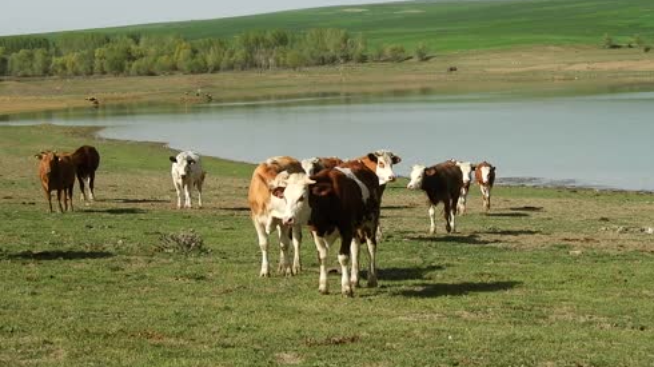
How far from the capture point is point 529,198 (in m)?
35.1

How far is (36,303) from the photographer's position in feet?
48.6

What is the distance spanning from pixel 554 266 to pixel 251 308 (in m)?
6.74

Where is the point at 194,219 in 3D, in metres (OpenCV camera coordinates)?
(-3.26, 0.88, 26.33)

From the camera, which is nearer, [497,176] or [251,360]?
[251,360]

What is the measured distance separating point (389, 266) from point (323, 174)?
10.3ft

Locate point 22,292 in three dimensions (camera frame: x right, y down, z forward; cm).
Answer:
(-441, 158, 1562)

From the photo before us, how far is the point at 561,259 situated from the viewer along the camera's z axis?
66.3 feet

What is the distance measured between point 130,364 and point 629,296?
849 centimetres

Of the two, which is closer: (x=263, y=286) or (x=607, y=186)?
(x=263, y=286)

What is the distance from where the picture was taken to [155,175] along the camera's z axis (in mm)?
39982

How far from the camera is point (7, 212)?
26.0 meters

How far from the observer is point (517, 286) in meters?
17.0

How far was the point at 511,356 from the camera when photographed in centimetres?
1210

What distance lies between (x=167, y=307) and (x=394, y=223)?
12347 mm

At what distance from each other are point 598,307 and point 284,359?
561 cm

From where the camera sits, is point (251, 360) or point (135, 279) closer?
point (251, 360)

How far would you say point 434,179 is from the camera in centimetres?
2489

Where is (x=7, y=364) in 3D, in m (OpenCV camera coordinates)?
(-3.39, 1.93, 11.47)

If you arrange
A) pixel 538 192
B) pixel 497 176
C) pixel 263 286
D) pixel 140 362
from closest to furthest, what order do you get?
pixel 140 362
pixel 263 286
pixel 538 192
pixel 497 176

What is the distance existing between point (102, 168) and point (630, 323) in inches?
1204

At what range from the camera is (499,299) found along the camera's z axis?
1576 cm

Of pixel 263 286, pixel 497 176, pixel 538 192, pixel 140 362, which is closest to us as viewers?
pixel 140 362
